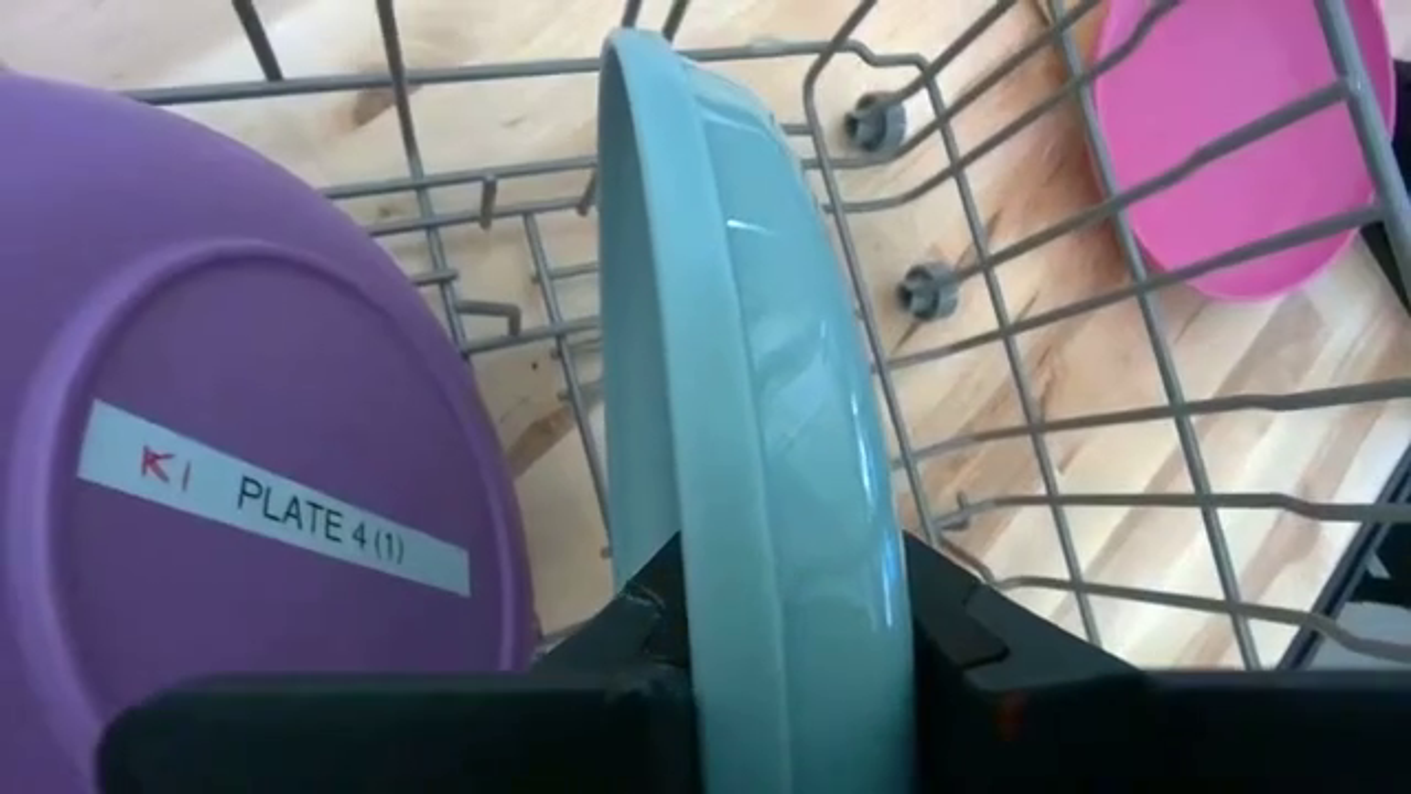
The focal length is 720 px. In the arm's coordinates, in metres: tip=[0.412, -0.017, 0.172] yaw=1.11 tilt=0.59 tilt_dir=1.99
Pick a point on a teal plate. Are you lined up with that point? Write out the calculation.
Teal plate: pixel (750, 420)
Where the gripper would land: (559, 497)
Offset right in the picture ≈ -0.023 m (measured parallel to the ground, though from here the point appears right of the landing spot)
Offset up in the picture ≈ 0.013 m
Picture right, in the arm's axes = (cos(yaw), sin(yaw)) = (cos(1.11), sin(1.11)) = (0.445, 0.896)
Picture up, in the arm's axes = (-sin(yaw), cos(yaw)) = (-0.896, 0.445)
Move = offset right * picture right + offset up * picture up = -0.023 * (0.445, 0.896) + 0.013 * (-0.896, 0.445) = (-0.022, -0.015) m
Target = tip + move = (0.412, -0.017) + (-0.022, -0.015) = (0.390, -0.032) m
Length of the move = sqrt((-0.022)^2 + (-0.015)^2) = 0.027 m
Lined up (within 0.02 m)? 0.027 >= 0.02, so no
